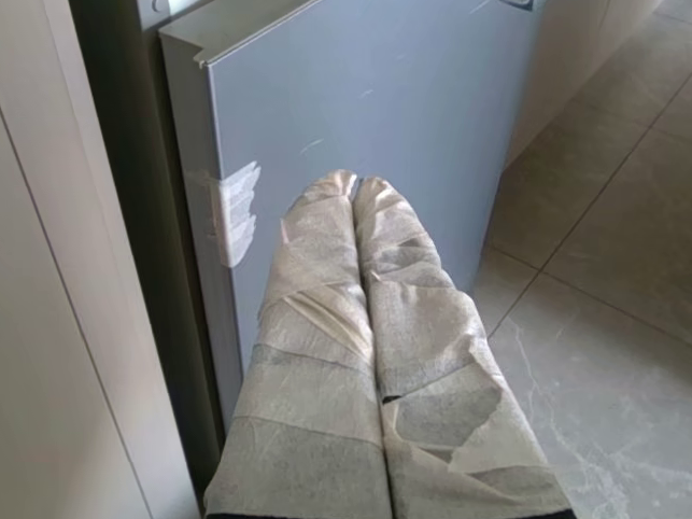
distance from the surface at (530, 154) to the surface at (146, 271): 118.5cm
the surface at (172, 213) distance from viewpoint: 57.9cm
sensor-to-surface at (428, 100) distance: 74.8cm
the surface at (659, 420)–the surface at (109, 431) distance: 90.3cm
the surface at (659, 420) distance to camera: 120.3cm
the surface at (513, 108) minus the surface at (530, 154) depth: -63.1cm
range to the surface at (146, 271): 66.2cm
